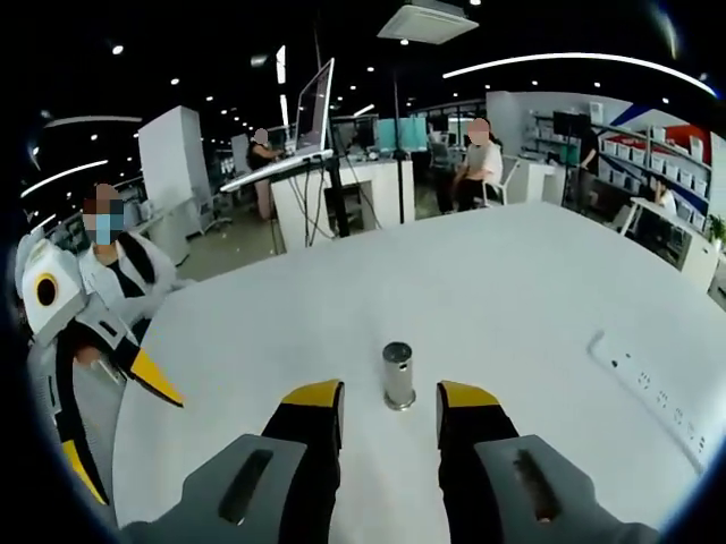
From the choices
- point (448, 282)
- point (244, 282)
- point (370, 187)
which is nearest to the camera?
point (448, 282)

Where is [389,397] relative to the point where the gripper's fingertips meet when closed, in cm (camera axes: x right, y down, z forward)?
(0.5, 3.5, 5.0)

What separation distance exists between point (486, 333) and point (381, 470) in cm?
17.5

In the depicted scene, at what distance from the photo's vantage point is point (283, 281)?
1.199ft

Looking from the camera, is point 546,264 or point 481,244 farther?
point 481,244

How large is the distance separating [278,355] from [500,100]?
21.789ft

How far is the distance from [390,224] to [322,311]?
1894 millimetres

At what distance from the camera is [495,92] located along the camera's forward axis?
4.086 meters

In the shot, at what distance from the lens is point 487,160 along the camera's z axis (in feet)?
6.158

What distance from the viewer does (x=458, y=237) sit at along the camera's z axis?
45.6 centimetres

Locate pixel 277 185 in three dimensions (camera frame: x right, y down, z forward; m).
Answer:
(-0.759, -0.689, 1.603)

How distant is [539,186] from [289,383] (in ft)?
11.928

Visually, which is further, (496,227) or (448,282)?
(496,227)

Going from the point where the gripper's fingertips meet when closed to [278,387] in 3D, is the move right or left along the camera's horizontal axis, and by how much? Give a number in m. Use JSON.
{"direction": "left", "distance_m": 0.100}

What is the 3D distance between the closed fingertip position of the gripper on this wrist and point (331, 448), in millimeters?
63

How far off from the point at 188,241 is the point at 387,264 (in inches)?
178.39

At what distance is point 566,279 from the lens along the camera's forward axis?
0.989ft

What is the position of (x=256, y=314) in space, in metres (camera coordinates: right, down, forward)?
(-0.166, 0.052, 0.297)

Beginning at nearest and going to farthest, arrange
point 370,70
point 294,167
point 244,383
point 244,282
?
point 244,383
point 244,282
point 294,167
point 370,70

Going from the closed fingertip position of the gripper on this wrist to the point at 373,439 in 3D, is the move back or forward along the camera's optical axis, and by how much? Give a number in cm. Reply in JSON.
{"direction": "forward", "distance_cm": 3.0}

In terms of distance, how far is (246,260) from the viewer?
2.310 meters

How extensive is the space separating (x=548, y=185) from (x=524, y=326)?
3712 mm

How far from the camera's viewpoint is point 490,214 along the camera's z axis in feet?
1.872

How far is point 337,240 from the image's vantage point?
1.588ft

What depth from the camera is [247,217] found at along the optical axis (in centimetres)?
387.2

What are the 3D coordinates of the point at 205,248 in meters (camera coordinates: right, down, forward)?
(-2.516, -0.408, 2.833)

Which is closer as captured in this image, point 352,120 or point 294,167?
point 294,167
